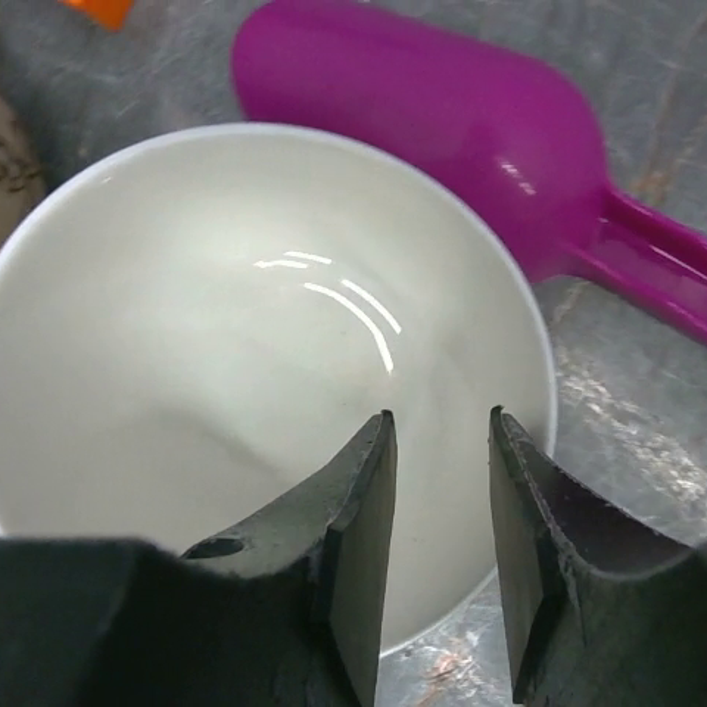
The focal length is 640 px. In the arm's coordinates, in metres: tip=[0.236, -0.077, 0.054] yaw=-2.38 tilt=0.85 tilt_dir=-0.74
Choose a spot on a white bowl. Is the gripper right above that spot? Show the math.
White bowl: pixel (251, 290)
Where the gripper would land: (452, 412)
Error right in the image: about -0.055 m
Error up in the image: about 0.034 m
Image right, in the arm's axes = (cos(yaw), sin(yaw)) = (cos(-2.38), sin(-2.38)) = (-0.724, -0.690)
Image up, in the arm's axes = (-sin(yaw), cos(yaw)) = (0.690, -0.724)
Move = error right * image right + error up * image up = -0.055 * (-0.724, -0.690) + 0.034 * (0.690, -0.724) = (0.063, 0.013) m
Target = tip + move = (0.236, -0.077) + (0.063, 0.013) = (0.299, -0.064) m
Length of the move = sqrt(0.063^2 + 0.013^2) = 0.064 m
Lined up (within 0.02 m)? 0.064 >= 0.02, so no
